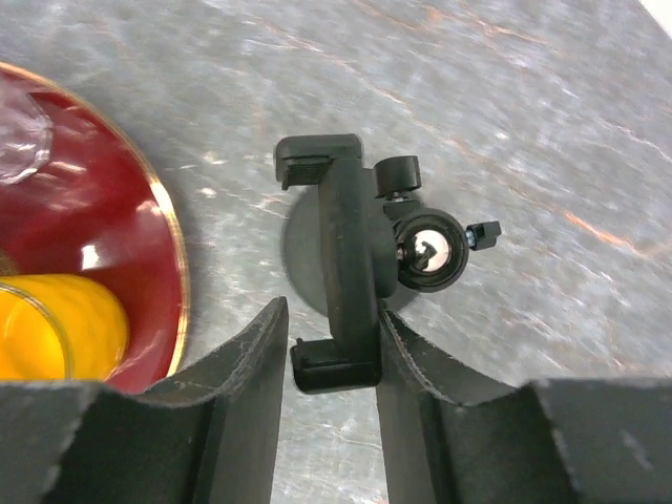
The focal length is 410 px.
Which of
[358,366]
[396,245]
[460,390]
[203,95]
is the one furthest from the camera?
[203,95]

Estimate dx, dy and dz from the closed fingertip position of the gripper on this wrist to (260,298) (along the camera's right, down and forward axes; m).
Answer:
(-0.052, 0.013, 0.151)

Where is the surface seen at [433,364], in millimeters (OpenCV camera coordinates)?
(21, 24, 88)

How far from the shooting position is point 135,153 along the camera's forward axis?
0.863 feet

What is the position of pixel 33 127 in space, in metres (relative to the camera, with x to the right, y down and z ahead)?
(-0.199, -0.083, 0.268)

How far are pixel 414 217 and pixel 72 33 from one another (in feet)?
0.93

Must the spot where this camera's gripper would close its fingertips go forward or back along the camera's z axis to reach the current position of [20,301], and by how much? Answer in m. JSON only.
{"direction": "forward", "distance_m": 0.056}

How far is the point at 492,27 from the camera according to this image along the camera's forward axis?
1.034 ft

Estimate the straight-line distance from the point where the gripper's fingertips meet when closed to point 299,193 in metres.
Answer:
0.17

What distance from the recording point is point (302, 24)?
0.983 ft

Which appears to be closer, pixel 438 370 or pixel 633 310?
pixel 438 370

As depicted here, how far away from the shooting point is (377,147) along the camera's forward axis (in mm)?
307

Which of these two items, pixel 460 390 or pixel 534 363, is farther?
pixel 534 363

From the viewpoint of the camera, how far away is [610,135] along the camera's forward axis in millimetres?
328

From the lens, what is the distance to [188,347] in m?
0.29

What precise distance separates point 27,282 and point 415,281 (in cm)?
20.0

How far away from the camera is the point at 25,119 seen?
0.870 ft

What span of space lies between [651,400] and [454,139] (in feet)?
1.00

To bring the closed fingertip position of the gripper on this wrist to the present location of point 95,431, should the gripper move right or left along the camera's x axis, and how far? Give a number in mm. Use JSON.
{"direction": "left", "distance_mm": 19}

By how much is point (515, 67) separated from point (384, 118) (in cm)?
11.2

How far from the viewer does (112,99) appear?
28.7cm

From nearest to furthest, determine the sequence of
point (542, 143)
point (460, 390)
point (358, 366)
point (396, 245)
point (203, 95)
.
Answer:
point (460, 390)
point (358, 366)
point (396, 245)
point (203, 95)
point (542, 143)

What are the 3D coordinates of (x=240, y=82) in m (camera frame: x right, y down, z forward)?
(-0.067, -0.123, 0.296)

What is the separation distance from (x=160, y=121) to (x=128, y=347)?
6.32 inches

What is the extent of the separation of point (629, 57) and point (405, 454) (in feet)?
1.27

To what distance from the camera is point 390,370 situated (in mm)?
105

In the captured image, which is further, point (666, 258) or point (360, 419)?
point (666, 258)
